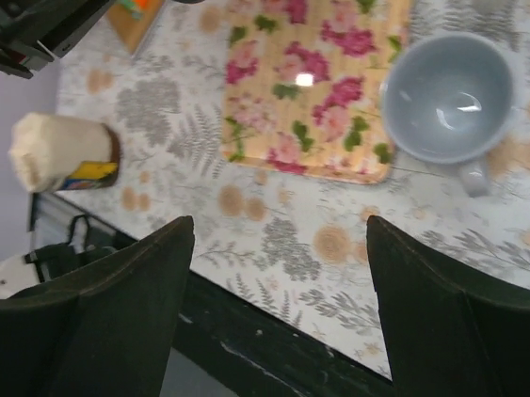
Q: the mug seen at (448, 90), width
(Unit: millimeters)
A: That'd be about 85 mm.
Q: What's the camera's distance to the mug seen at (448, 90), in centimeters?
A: Looks like 29.8 cm.
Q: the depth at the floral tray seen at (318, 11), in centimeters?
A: Looks like 38.9 cm.
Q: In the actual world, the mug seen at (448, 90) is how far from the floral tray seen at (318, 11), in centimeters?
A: ~16.9 cm
